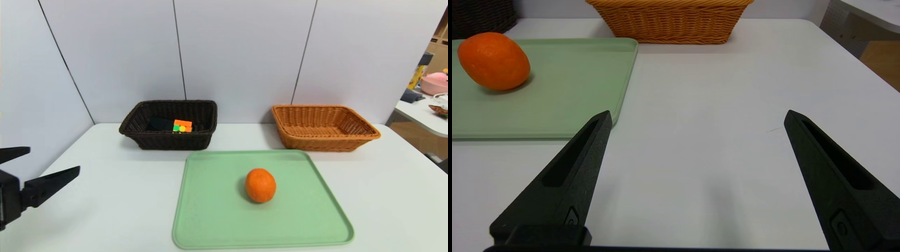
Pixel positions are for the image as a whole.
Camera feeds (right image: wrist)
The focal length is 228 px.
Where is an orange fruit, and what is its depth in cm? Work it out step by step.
Location: (494, 61)
Endpoints: (472, 79), (516, 43)
Size in the image = sqrt((516 - 472)^2 + (79 - 43)^2) = 57 px
Actual size: about 7.2 cm
Distance = focal length * actual size / size in the image = 228 * 7.2 / 57 = 28.8 cm
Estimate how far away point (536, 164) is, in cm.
23.2
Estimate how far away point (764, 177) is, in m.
0.222
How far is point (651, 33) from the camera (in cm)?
43.8
